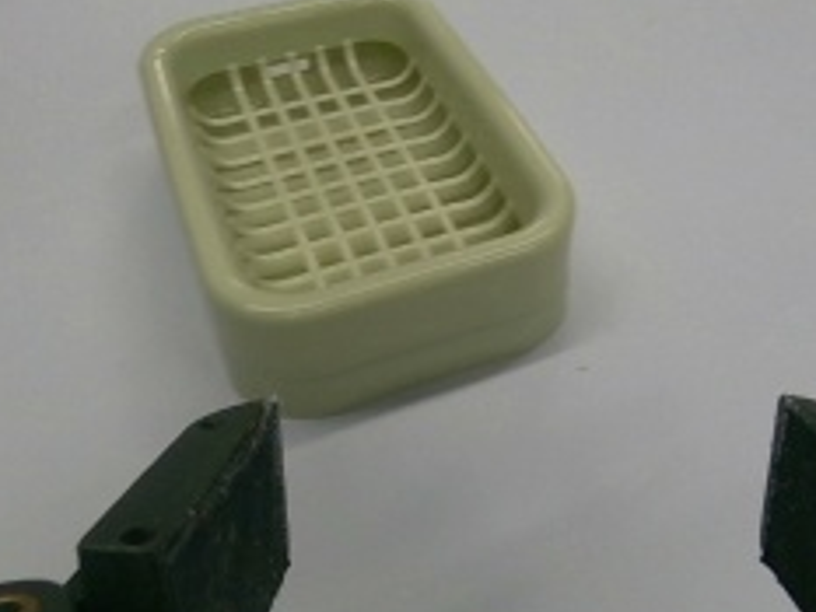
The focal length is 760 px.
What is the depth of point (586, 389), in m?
0.177
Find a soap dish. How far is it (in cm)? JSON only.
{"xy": [372, 194], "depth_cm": 19.8}
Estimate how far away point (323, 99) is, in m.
0.217
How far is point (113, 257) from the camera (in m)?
0.203
